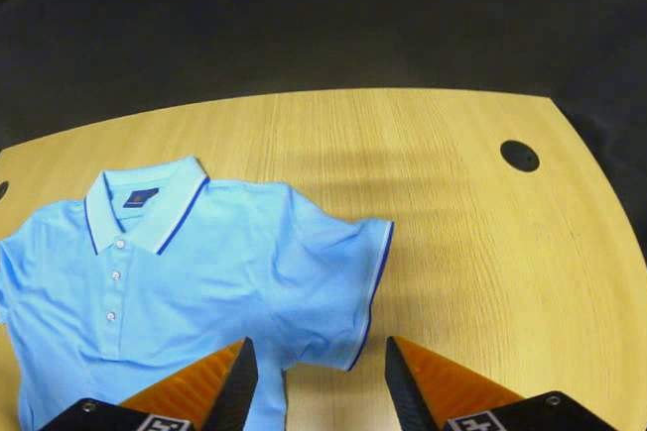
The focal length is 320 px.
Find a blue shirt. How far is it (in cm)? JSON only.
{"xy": [160, 269], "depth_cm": 25.8}
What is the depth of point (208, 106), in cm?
39.3
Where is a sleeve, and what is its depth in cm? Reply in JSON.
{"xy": [323, 273], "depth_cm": 25.1}
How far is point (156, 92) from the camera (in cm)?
36.6
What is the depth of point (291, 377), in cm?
20.3
